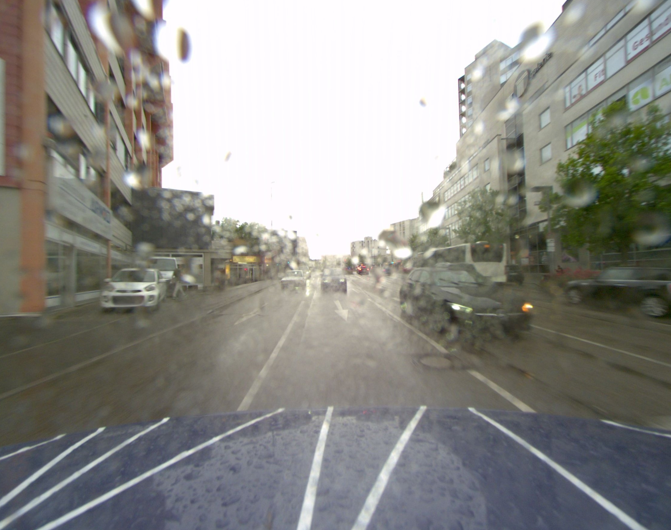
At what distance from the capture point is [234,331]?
24.1 feet

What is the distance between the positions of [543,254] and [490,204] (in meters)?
7.93

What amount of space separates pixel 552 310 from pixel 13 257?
15.5 metres

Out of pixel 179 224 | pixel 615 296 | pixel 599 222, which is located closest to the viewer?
pixel 615 296

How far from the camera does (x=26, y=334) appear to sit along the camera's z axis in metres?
6.26

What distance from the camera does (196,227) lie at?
22.1 meters

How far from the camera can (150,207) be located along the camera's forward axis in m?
20.6

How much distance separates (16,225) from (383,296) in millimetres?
12675

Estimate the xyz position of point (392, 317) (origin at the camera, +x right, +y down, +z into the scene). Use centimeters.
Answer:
(172, 161, 831)

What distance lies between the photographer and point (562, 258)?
28.0 meters

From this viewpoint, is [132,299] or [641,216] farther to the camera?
[641,216]

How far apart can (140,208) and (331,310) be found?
1853 cm

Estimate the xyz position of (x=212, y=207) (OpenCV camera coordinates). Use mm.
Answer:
(-10152, -4708, 22696)

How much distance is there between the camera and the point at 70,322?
7751 mm

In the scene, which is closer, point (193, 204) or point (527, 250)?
point (193, 204)

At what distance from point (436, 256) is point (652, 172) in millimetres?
15421

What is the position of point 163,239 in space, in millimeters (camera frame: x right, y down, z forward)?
(-13177, -1906, 20885)

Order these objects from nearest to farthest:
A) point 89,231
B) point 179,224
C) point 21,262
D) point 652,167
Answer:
1. point 21,262
2. point 89,231
3. point 652,167
4. point 179,224

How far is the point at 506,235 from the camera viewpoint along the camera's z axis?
37667mm

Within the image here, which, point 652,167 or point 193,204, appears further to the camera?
point 193,204

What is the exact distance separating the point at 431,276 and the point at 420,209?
73150 mm

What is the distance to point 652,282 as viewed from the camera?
7631mm

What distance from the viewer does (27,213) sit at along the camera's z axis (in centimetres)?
704
